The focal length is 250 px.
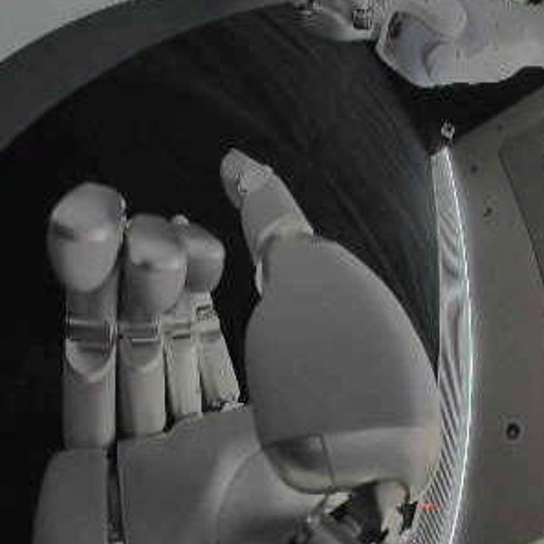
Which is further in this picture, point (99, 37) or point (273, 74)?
point (273, 74)

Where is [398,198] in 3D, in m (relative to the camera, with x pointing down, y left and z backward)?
(-0.413, -0.918, -1.644)

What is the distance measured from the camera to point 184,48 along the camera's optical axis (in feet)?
2.456

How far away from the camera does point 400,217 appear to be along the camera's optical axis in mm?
1608

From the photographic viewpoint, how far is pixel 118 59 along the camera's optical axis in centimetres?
18.6

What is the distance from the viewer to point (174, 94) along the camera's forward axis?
0.704m

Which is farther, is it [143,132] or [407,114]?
[407,114]

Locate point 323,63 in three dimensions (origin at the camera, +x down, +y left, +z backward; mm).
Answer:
(-1042, -349, -1336)

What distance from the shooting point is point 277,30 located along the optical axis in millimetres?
1119

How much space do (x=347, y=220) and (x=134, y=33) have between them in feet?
3.665

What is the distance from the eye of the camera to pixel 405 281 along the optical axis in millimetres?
1508

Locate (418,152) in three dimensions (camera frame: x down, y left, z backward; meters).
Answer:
(-0.965, -1.543, -2.235)

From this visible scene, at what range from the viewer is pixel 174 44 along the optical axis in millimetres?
725

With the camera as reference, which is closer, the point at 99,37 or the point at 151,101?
the point at 99,37

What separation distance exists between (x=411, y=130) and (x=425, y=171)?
0.369 meters

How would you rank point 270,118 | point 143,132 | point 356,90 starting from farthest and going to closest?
point 356,90 > point 270,118 > point 143,132

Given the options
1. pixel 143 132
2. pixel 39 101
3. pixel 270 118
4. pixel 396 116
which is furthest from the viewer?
pixel 396 116

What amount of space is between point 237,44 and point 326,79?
0.645m

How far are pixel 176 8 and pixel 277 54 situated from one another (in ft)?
3.598

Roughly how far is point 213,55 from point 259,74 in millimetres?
224

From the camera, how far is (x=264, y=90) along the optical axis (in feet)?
3.185

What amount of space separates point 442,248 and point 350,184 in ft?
5.153

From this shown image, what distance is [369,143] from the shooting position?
149.2 centimetres
